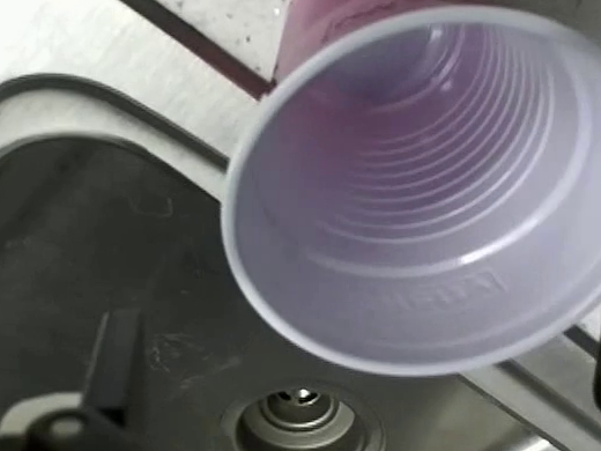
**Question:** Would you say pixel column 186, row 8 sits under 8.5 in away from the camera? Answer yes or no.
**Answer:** No

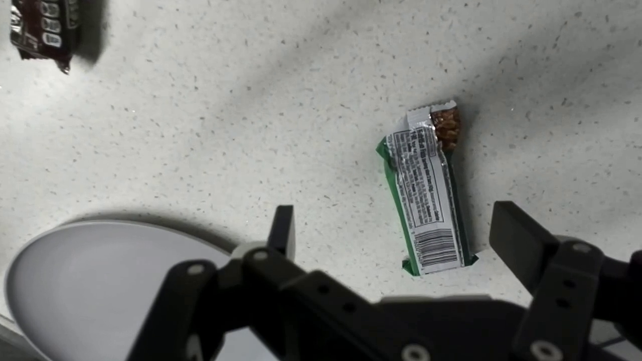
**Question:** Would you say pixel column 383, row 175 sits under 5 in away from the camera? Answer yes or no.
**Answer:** No

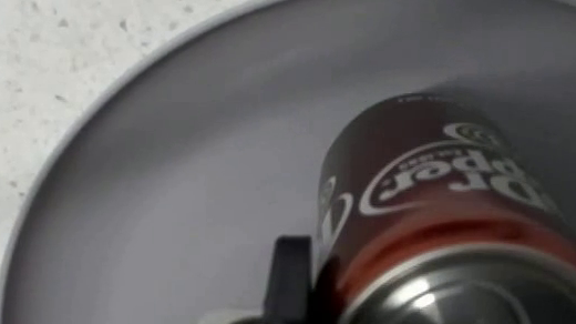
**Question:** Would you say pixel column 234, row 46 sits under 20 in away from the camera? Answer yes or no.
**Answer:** Yes

